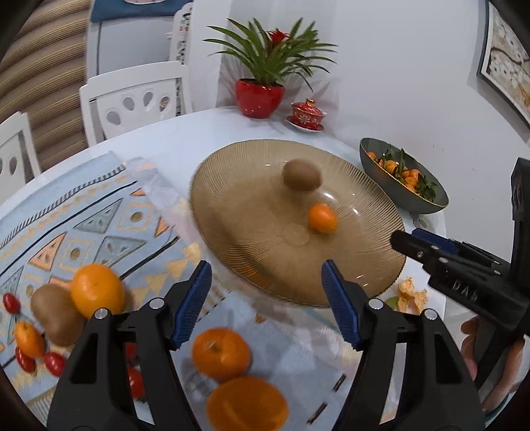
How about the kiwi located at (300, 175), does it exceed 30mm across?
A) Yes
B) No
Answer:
A) Yes
